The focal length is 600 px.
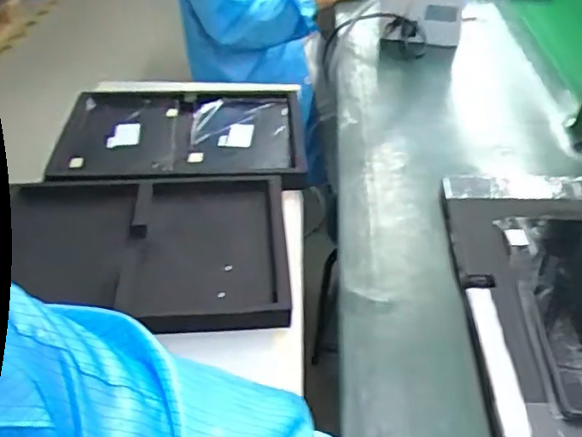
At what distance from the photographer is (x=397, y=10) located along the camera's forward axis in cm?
105.4

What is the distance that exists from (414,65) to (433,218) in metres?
0.397

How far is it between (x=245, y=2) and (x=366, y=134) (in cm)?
56.7

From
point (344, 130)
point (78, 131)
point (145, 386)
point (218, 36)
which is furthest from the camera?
point (218, 36)

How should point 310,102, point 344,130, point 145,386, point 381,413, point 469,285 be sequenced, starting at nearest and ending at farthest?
1. point 145,386
2. point 381,413
3. point 469,285
4. point 344,130
5. point 310,102

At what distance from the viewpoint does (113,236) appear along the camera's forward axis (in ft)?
2.811

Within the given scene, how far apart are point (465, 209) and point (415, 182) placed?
0.094m

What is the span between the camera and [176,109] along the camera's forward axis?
3.525 feet

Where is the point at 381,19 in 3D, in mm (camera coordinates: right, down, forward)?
(166, -363, 1089)

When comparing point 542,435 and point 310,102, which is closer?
point 542,435

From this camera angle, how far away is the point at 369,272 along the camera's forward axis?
658 mm

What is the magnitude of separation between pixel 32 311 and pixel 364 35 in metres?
0.980

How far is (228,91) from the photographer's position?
3.697ft

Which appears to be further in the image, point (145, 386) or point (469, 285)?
point (469, 285)

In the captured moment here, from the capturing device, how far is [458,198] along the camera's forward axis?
73.0 cm

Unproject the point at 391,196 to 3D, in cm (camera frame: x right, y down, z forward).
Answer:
(12.9, -2.8, 76.6)

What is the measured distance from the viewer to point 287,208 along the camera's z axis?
3.116 ft

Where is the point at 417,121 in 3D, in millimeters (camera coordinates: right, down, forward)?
(195, -149, 919)

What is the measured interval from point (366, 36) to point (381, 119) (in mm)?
285

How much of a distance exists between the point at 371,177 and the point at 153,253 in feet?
1.066

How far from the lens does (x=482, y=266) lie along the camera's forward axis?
628 mm

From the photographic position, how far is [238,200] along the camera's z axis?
0.899 meters

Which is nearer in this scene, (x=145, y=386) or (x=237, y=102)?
(x=145, y=386)
